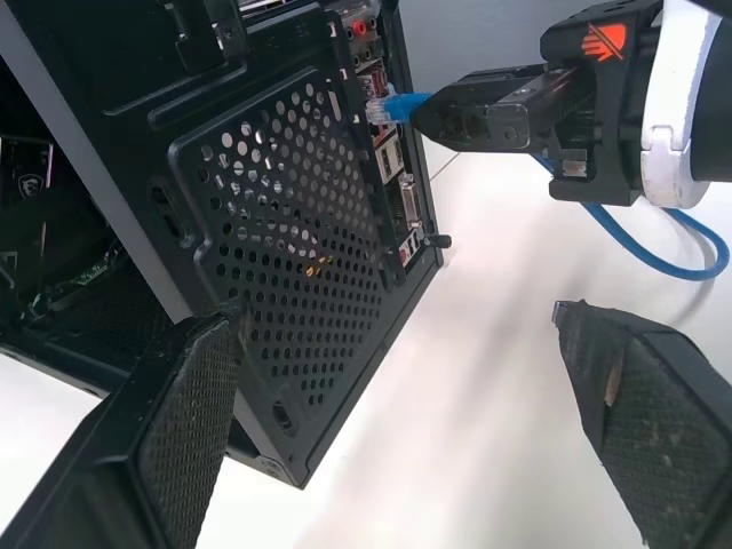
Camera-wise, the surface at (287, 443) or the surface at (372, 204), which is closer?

surface at (287, 443)

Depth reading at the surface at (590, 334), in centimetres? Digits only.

8.6

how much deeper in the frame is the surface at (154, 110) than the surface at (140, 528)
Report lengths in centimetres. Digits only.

7.2

